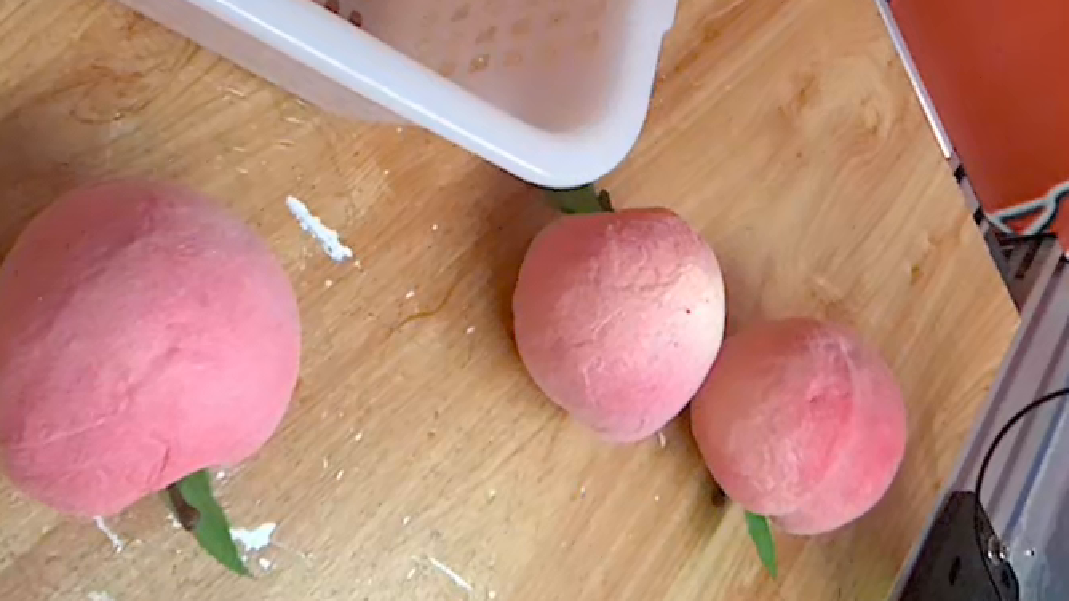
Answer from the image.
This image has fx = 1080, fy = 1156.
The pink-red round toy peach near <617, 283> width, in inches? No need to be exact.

3 in

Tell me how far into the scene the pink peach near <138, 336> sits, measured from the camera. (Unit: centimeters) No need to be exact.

24 cm

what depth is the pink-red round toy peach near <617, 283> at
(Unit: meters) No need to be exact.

0.35 m

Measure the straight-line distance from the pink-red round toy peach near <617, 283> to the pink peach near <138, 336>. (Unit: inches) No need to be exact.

6 in

